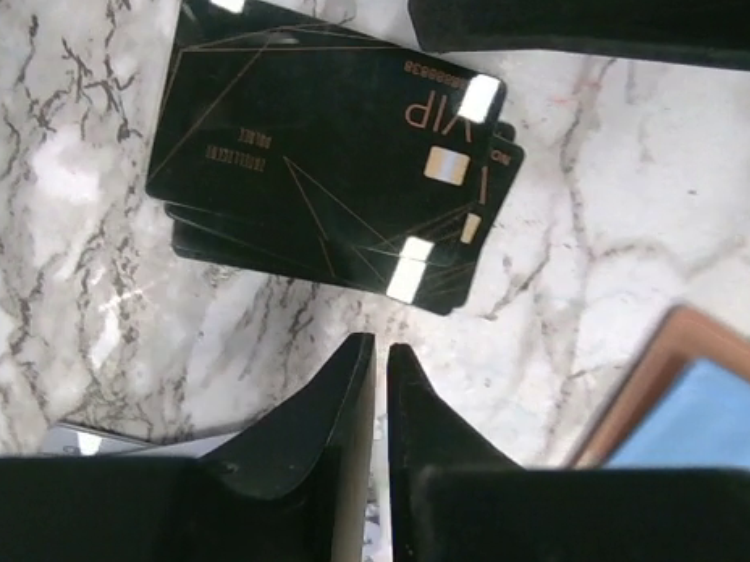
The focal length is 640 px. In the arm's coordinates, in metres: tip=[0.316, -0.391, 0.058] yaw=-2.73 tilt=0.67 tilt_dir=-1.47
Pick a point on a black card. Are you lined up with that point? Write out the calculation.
Black card: pixel (304, 125)
Where the gripper would land if lowered straight down: (351, 313)
Offset right in the picture ≈ -0.012 m
Offset up in the picture ≈ 0.053 m
Picture right, in the arm's axes = (cos(yaw), sin(yaw)) = (cos(-2.73), sin(-2.73)) = (-0.916, -0.400)
Picture up, in the arm's axes = (-sin(yaw), cos(yaw)) = (0.400, -0.916)
Move = offset right × picture right + offset up × picture up = -0.012 × (-0.916, -0.400) + 0.053 × (0.400, -0.916) = (0.032, -0.044) m
Target = tip + move = (0.316, -0.391) + (0.032, -0.044) = (0.348, -0.435) m
Distance to move = √(0.032² + (-0.044)²) = 0.054 m
Lined up (within 0.02 m)? 0.054 ≥ 0.02, so no
